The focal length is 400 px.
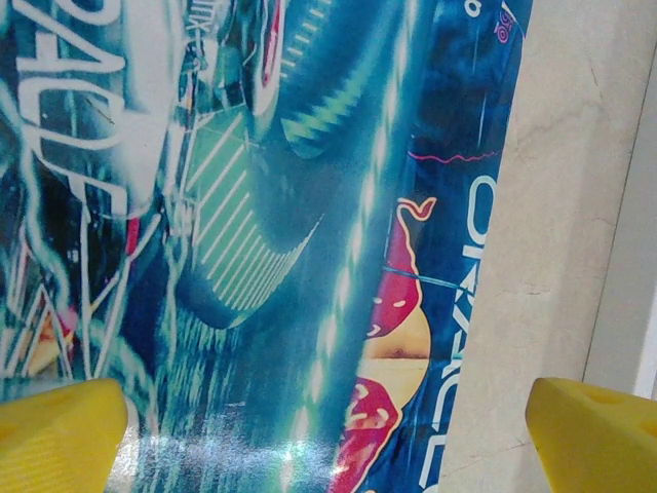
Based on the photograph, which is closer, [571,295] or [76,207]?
[76,207]

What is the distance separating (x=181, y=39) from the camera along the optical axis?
4.47 inches

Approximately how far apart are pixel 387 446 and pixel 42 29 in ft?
0.582

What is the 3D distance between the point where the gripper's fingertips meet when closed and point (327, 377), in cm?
5.5

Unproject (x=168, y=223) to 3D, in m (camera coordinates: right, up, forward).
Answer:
(-0.045, 0.007, 0.117)

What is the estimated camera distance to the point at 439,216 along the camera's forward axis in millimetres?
163

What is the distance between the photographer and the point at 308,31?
0.428 feet

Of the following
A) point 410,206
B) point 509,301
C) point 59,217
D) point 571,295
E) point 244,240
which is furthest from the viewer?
point 571,295

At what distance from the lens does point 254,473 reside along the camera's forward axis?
5.40 inches

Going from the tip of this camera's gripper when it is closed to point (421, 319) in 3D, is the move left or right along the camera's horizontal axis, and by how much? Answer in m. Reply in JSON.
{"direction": "right", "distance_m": 0.039}

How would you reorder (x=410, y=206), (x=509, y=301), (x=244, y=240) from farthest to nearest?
1. (x=509, y=301)
2. (x=410, y=206)
3. (x=244, y=240)

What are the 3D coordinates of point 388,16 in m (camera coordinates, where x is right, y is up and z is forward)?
(0.024, 0.083, 0.143)

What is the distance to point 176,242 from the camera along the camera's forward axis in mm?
119

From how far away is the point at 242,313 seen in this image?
130 millimetres

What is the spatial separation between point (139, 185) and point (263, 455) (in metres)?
0.098

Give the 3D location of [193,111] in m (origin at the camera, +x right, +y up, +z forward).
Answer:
(-0.038, 0.040, 0.117)

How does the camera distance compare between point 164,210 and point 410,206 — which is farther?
point 410,206

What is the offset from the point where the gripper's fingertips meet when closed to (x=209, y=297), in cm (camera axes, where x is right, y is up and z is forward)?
(-3.6, 2.0, 3.2)

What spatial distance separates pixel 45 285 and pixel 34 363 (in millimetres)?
21

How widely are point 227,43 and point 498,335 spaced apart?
167 millimetres

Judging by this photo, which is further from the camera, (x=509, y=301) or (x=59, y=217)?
(x=509, y=301)

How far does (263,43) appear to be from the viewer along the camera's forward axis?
0.124 meters

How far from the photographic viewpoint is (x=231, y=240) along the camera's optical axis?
126 millimetres

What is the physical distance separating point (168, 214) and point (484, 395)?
0.162m

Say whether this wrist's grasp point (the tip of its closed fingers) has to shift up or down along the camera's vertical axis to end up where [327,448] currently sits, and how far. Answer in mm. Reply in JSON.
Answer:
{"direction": "down", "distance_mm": 40}

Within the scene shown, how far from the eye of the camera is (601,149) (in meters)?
0.213

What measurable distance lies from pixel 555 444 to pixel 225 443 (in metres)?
0.097
